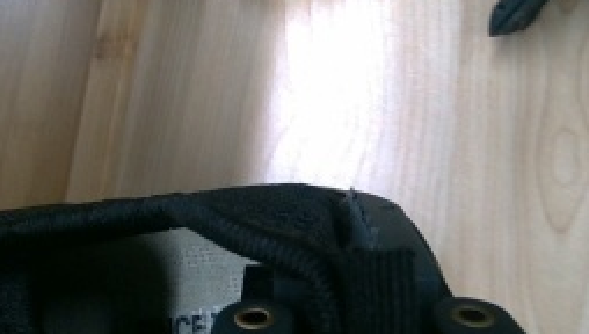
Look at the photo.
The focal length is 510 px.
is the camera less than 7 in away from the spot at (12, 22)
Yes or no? no
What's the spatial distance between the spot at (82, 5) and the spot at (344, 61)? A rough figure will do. 6 in
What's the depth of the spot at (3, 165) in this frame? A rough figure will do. 11 in
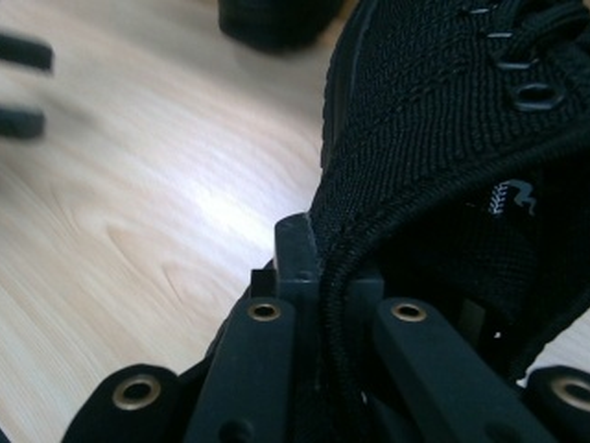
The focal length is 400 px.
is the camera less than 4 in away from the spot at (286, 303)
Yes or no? yes
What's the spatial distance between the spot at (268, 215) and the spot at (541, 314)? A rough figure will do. 7 in
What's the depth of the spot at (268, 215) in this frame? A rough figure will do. 10 in
